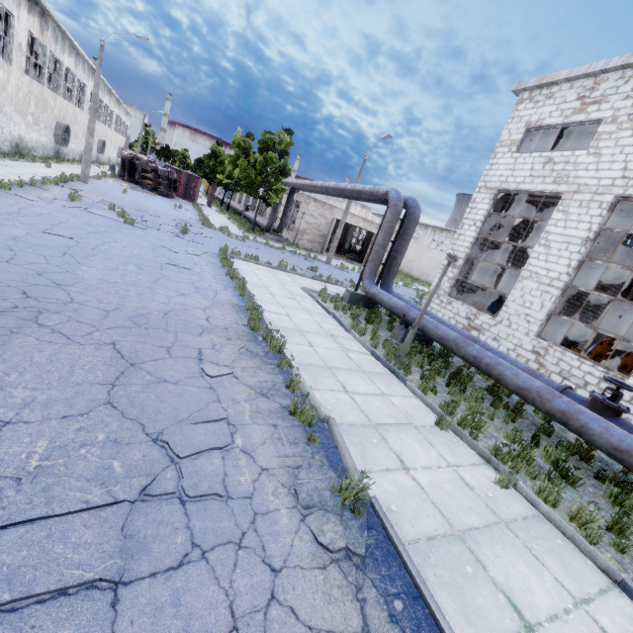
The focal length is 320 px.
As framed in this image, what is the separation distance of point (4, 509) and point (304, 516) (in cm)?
262

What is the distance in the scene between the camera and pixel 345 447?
15.0 feet

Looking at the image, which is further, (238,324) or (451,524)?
(238,324)

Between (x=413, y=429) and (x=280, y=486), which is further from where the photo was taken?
(x=413, y=429)

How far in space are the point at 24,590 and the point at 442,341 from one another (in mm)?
9626

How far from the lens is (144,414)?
4.04 metres

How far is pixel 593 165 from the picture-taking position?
35.9ft

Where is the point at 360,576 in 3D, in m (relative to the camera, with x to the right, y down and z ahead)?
(0.43, 2.51, 3.06)

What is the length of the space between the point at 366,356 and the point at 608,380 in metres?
5.37

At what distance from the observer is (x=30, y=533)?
2.45 metres

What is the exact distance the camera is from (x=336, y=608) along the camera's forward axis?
2.72m

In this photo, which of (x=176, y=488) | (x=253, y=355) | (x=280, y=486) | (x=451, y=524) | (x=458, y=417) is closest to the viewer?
(x=176, y=488)

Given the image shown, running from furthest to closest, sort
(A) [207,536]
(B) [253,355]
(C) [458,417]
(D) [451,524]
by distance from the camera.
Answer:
(C) [458,417] > (B) [253,355] > (D) [451,524] > (A) [207,536]

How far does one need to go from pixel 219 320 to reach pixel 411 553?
5942 mm

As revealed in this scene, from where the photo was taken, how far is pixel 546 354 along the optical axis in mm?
11164

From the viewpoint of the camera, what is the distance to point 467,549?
3797 mm

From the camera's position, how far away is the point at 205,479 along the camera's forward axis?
342 centimetres

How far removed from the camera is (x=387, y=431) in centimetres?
562

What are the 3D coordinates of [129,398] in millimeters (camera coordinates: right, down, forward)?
(-2498, 1088, 4219)

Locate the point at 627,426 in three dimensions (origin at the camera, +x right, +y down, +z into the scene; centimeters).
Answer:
(651, 231, 662)

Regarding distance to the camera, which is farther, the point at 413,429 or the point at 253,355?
the point at 253,355

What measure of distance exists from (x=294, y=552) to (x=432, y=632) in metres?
1.38

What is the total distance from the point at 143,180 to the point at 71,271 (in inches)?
1297
